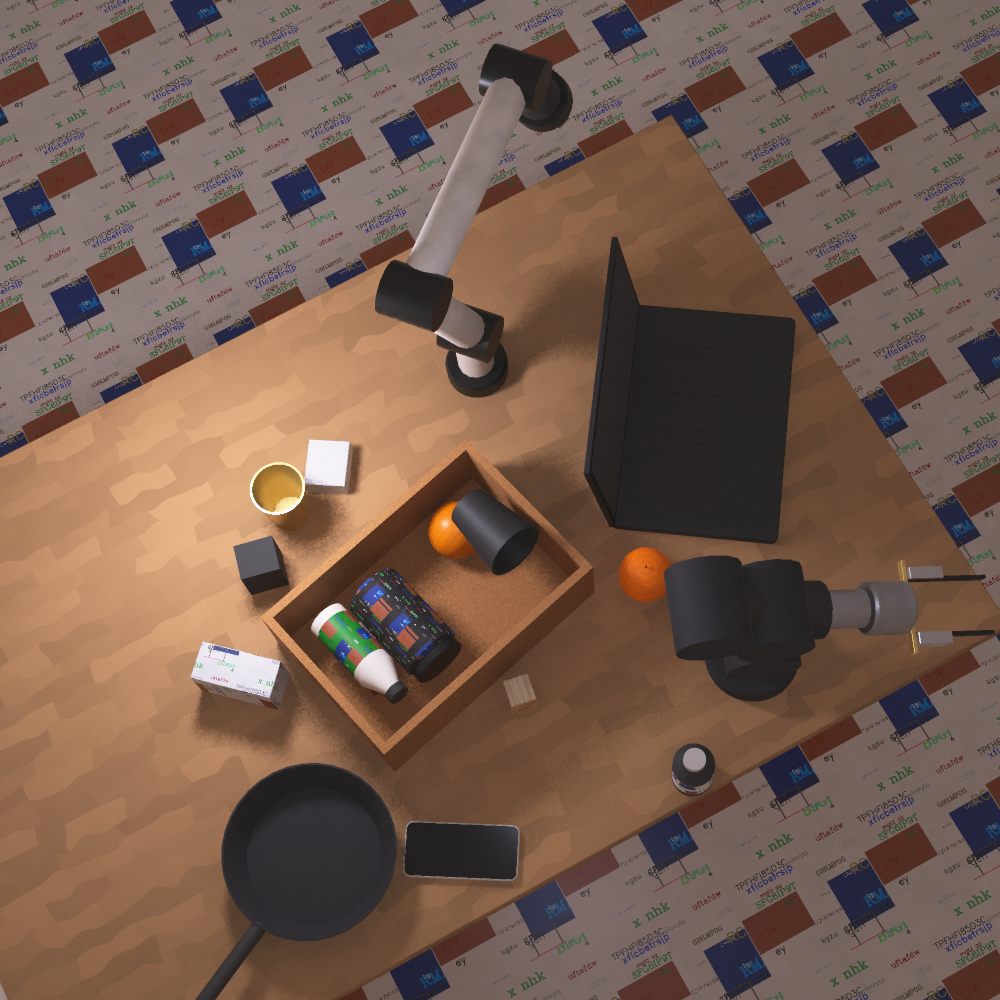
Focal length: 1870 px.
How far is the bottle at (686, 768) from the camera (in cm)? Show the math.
Actual size ~ 5.5 cm
Opposite edges: (672, 767), (713, 771)
Apparent size = sqrt((713 - 672)**2 + (771 - 767)**2) = 41 px
Depth = focal length * actual size / apparent size = 1870 * 5.5 / 41 = 250.9 cm
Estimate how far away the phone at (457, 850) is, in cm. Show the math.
Actual size ~ 15.7 cm
Opposite edges: (404, 848), (518, 853)
Apparent size = sqrt((518 - 404)**2 + (853 - 848)**2) = 114 px
Depth = focal length * actual size / apparent size = 1870 * 15.7 / 114 = 257.5 cm
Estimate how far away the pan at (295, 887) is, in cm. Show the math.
Actual size ~ 21.4 cm
Opposite edges: (223, 875), (378, 902)
Apparent size = sqrt((378 - 223)**2 + (902 - 875)**2) = 157 px
Depth = focal length * actual size / apparent size = 1870 * 21.4 / 157 = 254.9 cm
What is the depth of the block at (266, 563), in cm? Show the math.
Actual size ~ 6.2 cm
Opposite edges: (239, 571), (282, 559)
Apparent size = sqrt((282 - 239)**2 + (571 - 559)**2) = 45 px
Depth = focal length * actual size / apparent size = 1870 * 6.2 / 45 = 257.6 cm
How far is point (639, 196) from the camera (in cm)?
286.9
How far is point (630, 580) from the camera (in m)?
2.602
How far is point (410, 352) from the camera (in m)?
2.808
